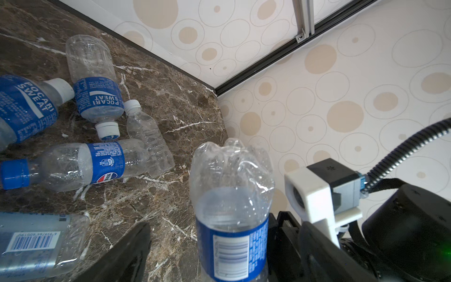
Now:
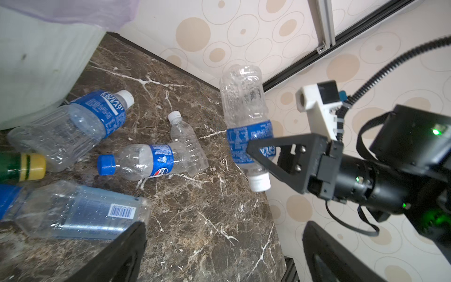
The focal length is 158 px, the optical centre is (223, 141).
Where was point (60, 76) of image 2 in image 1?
out of view
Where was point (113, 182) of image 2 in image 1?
[34, 194]
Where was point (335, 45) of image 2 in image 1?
[314, 34]
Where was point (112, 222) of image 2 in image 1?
[14, 259]
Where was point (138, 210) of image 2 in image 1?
[65, 234]
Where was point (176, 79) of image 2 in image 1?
[136, 60]
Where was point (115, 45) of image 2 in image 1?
[41, 8]
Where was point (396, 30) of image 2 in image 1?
[372, 22]
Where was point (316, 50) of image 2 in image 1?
[295, 38]
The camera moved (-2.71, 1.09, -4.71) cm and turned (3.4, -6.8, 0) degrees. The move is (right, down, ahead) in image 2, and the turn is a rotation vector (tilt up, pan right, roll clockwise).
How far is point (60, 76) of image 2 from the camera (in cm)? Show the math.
Same point in image 1: out of view, so can't triangulate
Depth by eye ~ 16.8 cm
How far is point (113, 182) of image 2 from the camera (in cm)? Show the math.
Same point in image 1: (34, 194)
Lens distortion: small
With the camera's turn undone = (34, 194) rotated by (-3.4, 6.8, 0) degrees = (71, 198)
Parallax in x = 71 - 113 = -42 px
Pixels from centre = 71 - 223 = -152 px
Depth = (focal length * move right - pixels from centre * move ahead) / parallax = (158 * (-2.71) - (-152) * (-4.71)) / (-42) = (-428.18 - 715.92) / (-42) = -1144.1 / (-42) = 27.2 cm
